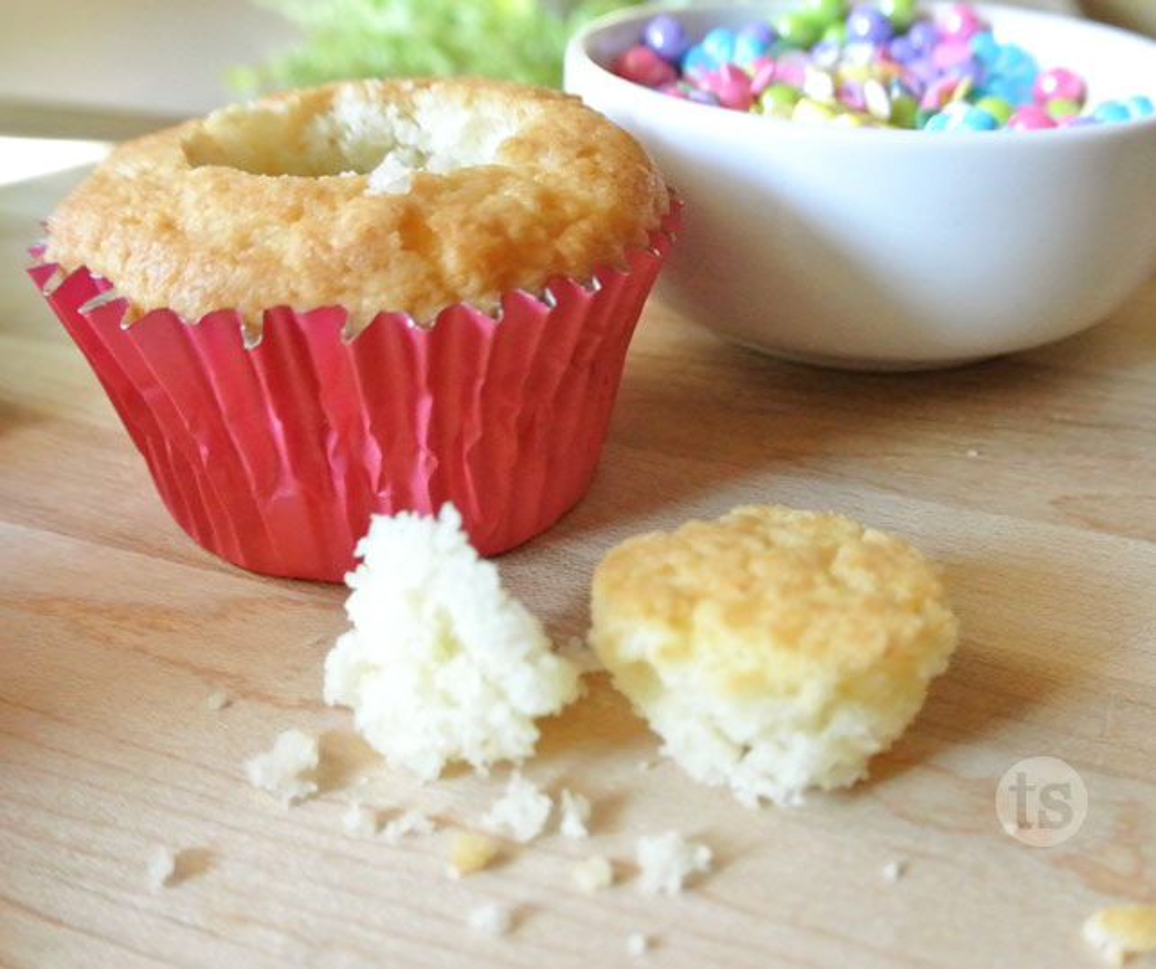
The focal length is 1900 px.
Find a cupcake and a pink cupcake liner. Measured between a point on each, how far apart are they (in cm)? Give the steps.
Cupcake: at (366, 307), depth: about 20.3 cm
Pink cupcake liner: at (364, 413), depth: about 21.1 cm
Offset across the image: about 1.1 cm
Depth offset = 21.1 - 20.3 = 0.8 cm
Distance = sqrt(offset across the image^2 + depth offset^2) = sqrt(1.1^2 + 0.8^2) = 1.4 cm
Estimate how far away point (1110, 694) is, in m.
0.205
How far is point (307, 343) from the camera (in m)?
0.205
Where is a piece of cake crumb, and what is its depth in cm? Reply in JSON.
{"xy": [668, 861], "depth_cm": 18.3}
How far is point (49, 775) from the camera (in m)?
0.194
